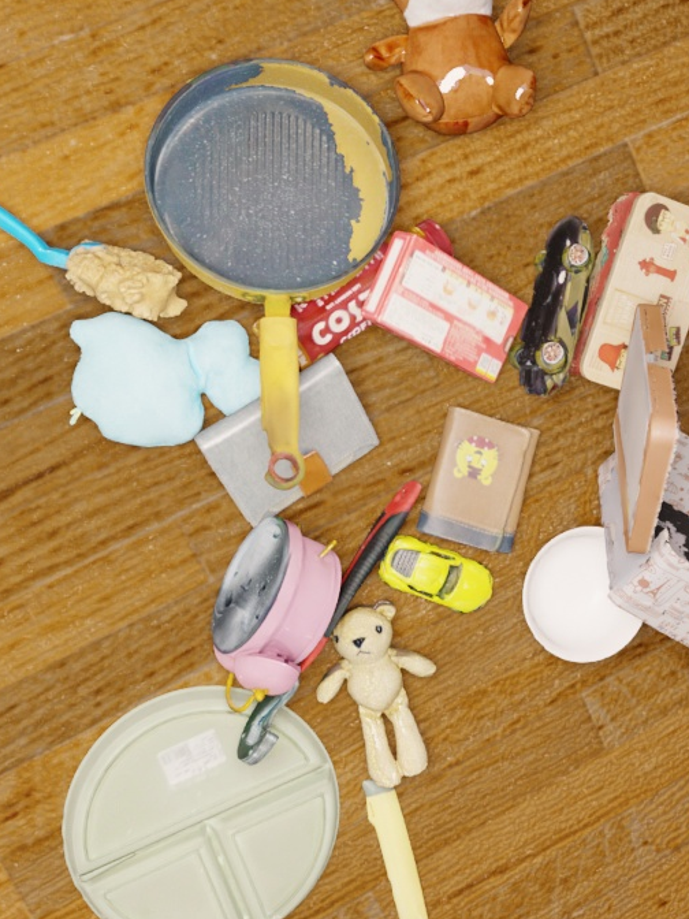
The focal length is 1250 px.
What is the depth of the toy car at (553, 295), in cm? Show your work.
Opposite edges: (575, 216), (534, 395)
Real span ≈ 15.8 cm
Apparent span = √((575 − 534)² + (395 − 216)²) = 184 px
Distance = focal length × real span ÷ apparent span = 1250 × 15.8 ÷ 184 = 107.3 cm
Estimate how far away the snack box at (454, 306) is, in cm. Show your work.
Opposite edges: (377, 270), (512, 339)
Real span ≈ 12.6 cm
Apparent span = √((512 − 377)² + (339 − 270)²) = 152 px
Distance = focal length × real span ÷ apparent span = 1250 × 12.6 ÷ 152 = 103.6 cm
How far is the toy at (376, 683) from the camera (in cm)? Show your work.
Opposite edges: (381, 601), (381, 787)
Real span ≈ 15.8 cm
Apparent span = 787 − 601 = 186 px
Distance = focal length × real span ÷ apparent span = 1250 × 15.8 ÷ 186 = 106.2 cm
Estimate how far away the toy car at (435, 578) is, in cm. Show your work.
Opposite edges: (384, 556), (491, 594)
Real span ≈ 9.8 cm
Apparent span = √((491 − 384)² + (594 − 556)²) = 114 px
Distance = focal length × real span ÷ apparent span = 1250 × 9.8 ÷ 114 = 107.5 cm
